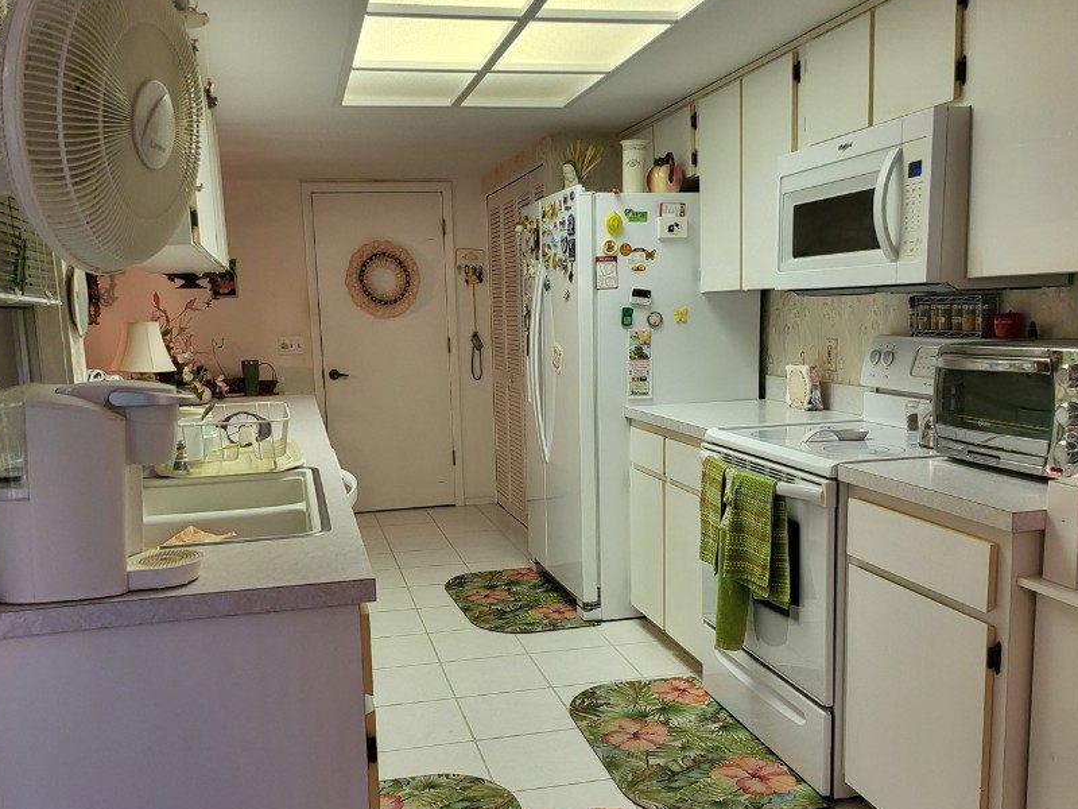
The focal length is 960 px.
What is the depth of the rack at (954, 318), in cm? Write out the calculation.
Edges: (909, 310), (999, 310)
Physical span ≈ 25.7 cm
Span in the image = 999 - 909 = 90 px
Depth = focal length × physical span / span in the image = 960 × 25.7 / 90 = 274.1 cm
